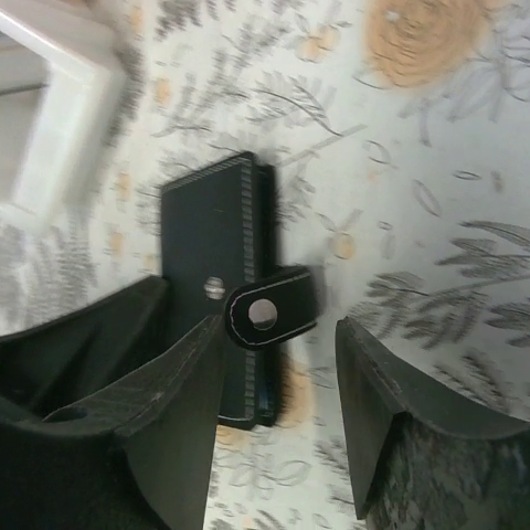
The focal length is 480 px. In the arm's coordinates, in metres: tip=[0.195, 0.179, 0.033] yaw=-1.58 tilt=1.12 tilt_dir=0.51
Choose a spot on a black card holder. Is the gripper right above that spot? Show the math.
Black card holder: pixel (218, 201)
Spot straight below the gripper: (296, 327)
Offset right in the picture ≈ -0.048 m
Offset up in the picture ≈ 0.048 m
Picture right, in the arm's axes = (cos(yaw), sin(yaw)) = (cos(-1.58), sin(-1.58)) = (-0.009, -1.000)
Picture up, in the arm's axes = (-sin(yaw), cos(yaw)) = (1.000, -0.009)
Move = offset right * picture right + offset up * picture up = -0.048 * (-0.009, -1.000) + 0.048 * (1.000, -0.009) = (0.048, 0.048) m
Target = tip + move = (0.195, 0.179) + (0.048, 0.048) = (0.243, 0.227) m
Distance to move = sqrt(0.048^2 + 0.048^2) = 0.068 m
Lined up (within 0.02 m)? 0.068 >= 0.02, so no
